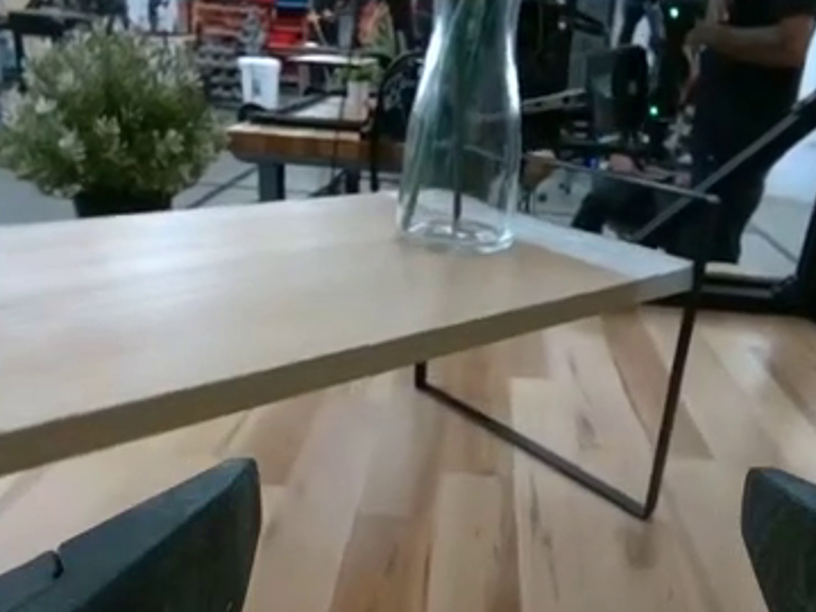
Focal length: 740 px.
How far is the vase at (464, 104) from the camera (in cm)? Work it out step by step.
True size ≈ 4.8 cm
Endpoints: (416, 102), (520, 108)
Size in the image = √((520 - 416)² + (108 - 102)²) = 104 px
Distance from the camera = focal length × true size / size in the image = 740 × 4.8 / 104 = 34.2 cm
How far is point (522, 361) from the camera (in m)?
0.60
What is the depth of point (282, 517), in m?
0.39
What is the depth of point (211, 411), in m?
0.20
